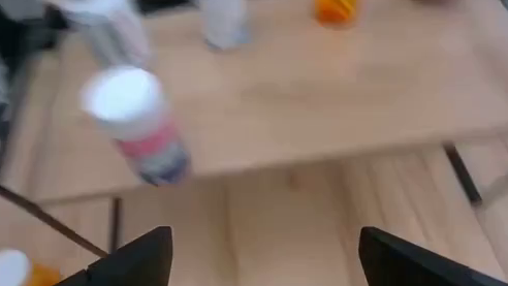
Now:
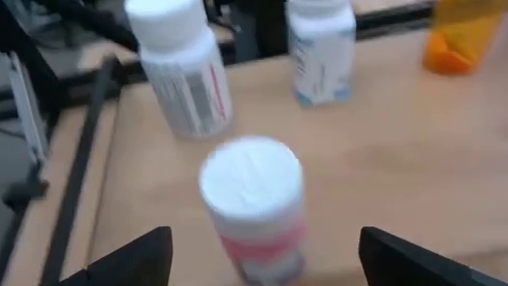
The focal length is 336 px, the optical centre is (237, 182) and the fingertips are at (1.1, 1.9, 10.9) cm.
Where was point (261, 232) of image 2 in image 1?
[135, 130]
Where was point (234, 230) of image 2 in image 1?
[115, 130]
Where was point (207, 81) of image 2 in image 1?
[121, 28]
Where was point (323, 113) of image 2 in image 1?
[228, 56]
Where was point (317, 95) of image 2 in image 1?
[220, 41]
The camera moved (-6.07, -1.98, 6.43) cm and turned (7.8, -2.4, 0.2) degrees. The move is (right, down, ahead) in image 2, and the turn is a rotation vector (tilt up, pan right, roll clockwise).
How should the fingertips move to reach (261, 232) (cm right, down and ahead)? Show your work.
Match in image 1: (135, 130)
Lens distortion: small
With the camera's turn undone = (135, 130) rotated by (-7.8, 2.4, -0.2) degrees = (151, 177)
Parallax in x = 151 - 261 = -110 px
Pixels from centre = 151 - 237 = -86 px
Depth = (focal length · move right - pixels from centre · move ahead) / parallax = (336 · (-6.07) - (-86) · 6.43) / (-110) = (-2039.52 - (-552.98)) / (-110) = -1486.54 / (-110) = 13.5 cm
Right of the camera = (x - centre x) · depth / focal length = (261 - 237) · 13.5 / 336 = 1.0 cm
Down from the camera = (y - centre y) · depth / focal length = (232 - 182) · 13.5 / 336 = 2.0 cm
Offset = (right, down, depth) - fingertips = (1.0, 2.0, 13.5) - (1.1, 1.9, 10.9) = (-0.1, 0.1, 2.6) cm
Between the fingers? no
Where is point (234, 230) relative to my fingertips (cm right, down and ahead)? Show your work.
Match in image 1: (115, 130)
Lens distortion: small
With the camera's turn undone = (115, 130) rotated by (-7.8, 2.4, -0.2) degrees = (132, 177)
Parallax in x = 132 - 234 = -102 px
Pixels from centre = 132 - 237 = -105 px
Depth = (focal length · move right - pixels from centre · move ahead) / parallax = (336 · (-6.07) - (-105) · 6.43) / (-102) = (-2039.52 - (-675.15)) / (-102) = -1364.37 / (-102) = 13.4 cm
Right of the camera = (x - centre x) · depth / focal length = (234 - 237) · 13.4 / 336 = -0.1 cm
Down from the camera = (y - centre y) · depth / focal length = (230 - 182) · 13.4 / 336 = 1.9 cm
Offset = (right, down, depth) - fingertips = (-0.1, 1.9, 13.4) - (1.1, 1.9, 10.9) = (-1.2, 0.0, 2.5) cm
Between the fingers? no
